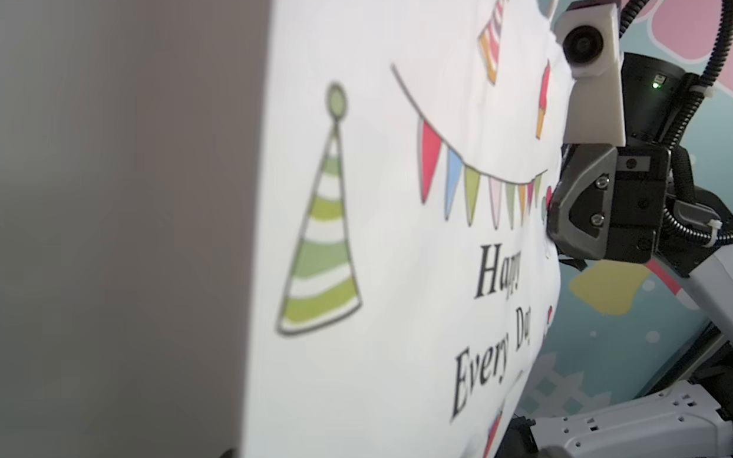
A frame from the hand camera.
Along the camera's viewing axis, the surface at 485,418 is 0.135 m out.
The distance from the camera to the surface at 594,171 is 0.221 m.
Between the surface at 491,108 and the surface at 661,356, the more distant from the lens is the surface at 661,356.
